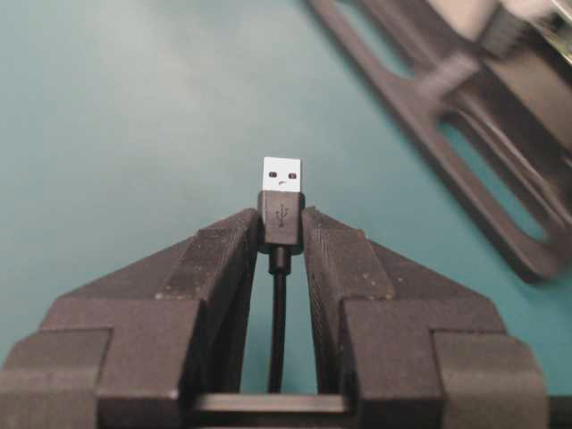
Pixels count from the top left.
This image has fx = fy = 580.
estimated 3D distance, the spot at pixel (x=523, y=46) to the USB near (x=281, y=204) (cm): 13.4
nearer of the USB near (x=281, y=204) and the spot at pixel (x=84, y=324): spot at pixel (x=84, y=324)
lens-to-spot at pixel (x=523, y=46) distance (cm): 23.3
point-to-point distance the spot at pixel (x=533, y=26)–the spot at pixel (x=84, y=324) (cm): 21.8
